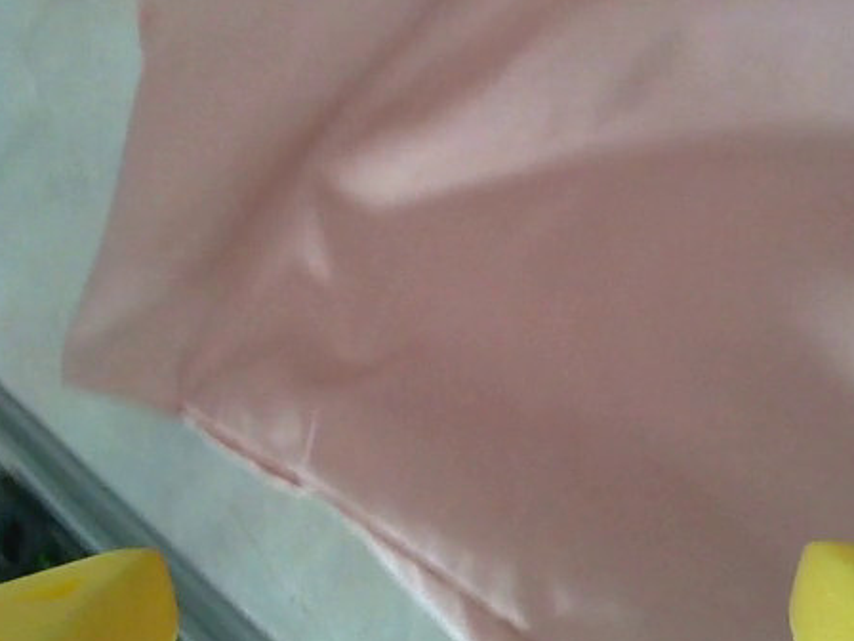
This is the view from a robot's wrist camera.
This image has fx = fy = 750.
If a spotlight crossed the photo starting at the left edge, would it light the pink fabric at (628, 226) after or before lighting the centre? after
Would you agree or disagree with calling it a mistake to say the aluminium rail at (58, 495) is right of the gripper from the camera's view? agree
